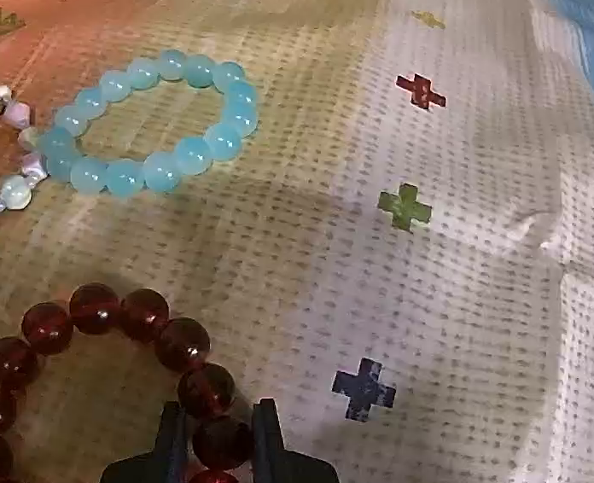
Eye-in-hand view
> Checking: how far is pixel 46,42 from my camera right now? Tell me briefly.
From the viewpoint of this photo, pixel 46,42 is 18.8 centimetres away.
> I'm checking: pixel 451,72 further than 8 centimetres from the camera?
yes
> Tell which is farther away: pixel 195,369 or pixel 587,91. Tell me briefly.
Of pixel 195,369 and pixel 587,91, the more distant from the viewpoint is pixel 587,91.
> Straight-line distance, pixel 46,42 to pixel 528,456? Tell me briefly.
A string stretched from pixel 46,42 to pixel 528,456 would measure 22.4 centimetres.
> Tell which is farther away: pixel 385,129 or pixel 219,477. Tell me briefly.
Between pixel 385,129 and pixel 219,477, the greater distance from the camera belongs to pixel 385,129.
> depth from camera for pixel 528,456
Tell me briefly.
From the lens, pixel 528,456 is about 11.7 centimetres away.
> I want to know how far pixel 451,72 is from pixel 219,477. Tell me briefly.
In the real scene, pixel 451,72 and pixel 219,477 are separated by 17.2 centimetres, point to point.
